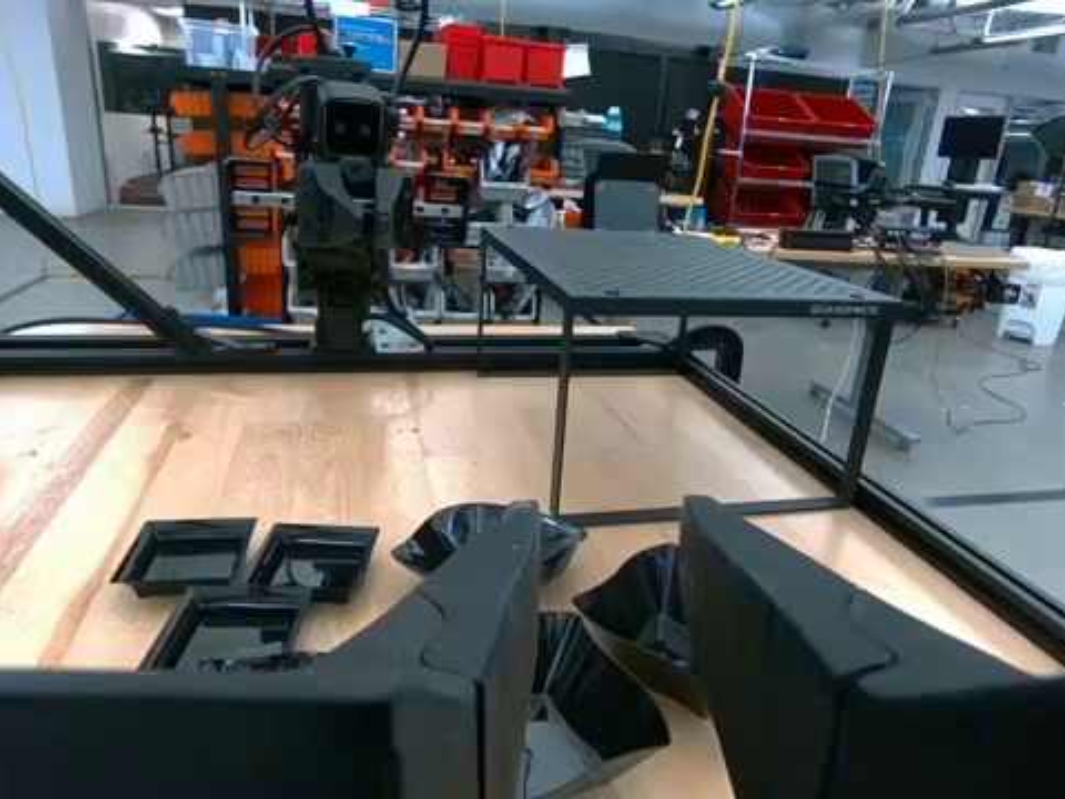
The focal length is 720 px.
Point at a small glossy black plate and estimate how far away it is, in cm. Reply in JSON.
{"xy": [187, 553], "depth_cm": 40.7}
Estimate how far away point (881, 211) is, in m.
3.120
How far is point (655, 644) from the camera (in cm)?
34.2
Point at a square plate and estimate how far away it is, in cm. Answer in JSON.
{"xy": [231, 629], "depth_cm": 35.0}
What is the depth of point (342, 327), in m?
0.730
